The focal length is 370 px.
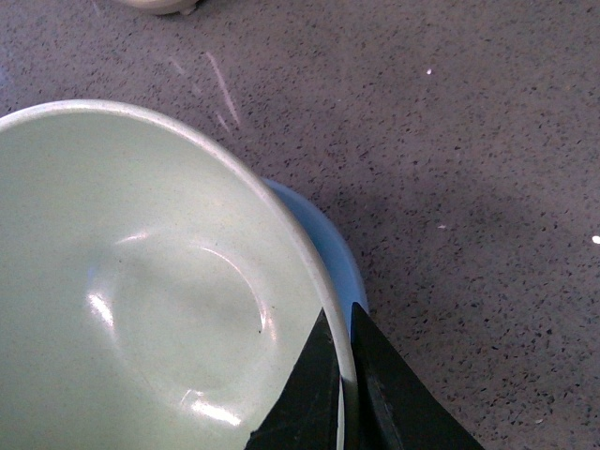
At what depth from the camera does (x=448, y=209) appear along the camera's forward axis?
20.9 cm

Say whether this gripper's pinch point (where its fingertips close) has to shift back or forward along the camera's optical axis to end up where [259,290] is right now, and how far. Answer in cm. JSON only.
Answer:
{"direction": "forward", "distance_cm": 3.1}

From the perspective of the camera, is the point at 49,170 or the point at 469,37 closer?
the point at 49,170

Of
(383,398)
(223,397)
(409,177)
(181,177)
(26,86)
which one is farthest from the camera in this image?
(26,86)

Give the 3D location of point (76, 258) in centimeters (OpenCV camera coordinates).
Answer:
(-8.4, 1.1, 13.9)

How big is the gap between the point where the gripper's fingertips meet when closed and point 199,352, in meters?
0.063

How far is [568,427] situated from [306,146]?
0.653ft

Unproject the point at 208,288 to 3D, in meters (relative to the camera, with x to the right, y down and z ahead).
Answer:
(-0.033, 0.021, 0.136)

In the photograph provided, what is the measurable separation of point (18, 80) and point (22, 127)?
0.882ft

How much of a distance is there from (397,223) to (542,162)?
0.288ft

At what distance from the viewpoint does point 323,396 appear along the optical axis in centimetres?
6.7

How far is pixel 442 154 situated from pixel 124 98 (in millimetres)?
223

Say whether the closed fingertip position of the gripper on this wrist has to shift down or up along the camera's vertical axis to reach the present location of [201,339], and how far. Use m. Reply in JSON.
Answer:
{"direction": "down", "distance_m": 0.018}

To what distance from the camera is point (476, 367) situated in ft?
0.609

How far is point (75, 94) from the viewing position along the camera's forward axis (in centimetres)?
27.8

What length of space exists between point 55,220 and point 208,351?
71 millimetres

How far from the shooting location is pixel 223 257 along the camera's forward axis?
133 mm

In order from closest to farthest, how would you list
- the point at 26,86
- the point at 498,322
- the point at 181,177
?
the point at 181,177
the point at 498,322
the point at 26,86

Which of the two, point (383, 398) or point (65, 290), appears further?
point (65, 290)

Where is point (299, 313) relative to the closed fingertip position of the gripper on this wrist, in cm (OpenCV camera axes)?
(-0.8, 0.4, 1.9)

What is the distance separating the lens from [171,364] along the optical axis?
5.52 inches

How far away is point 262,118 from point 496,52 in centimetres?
15.2

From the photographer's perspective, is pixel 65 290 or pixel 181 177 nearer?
pixel 181 177

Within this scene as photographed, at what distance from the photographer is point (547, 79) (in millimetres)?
220

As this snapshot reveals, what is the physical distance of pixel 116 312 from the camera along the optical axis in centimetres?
14.3

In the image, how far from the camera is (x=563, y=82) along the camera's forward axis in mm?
218

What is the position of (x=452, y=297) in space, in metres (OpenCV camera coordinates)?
(0.080, 0.036, 0.196)
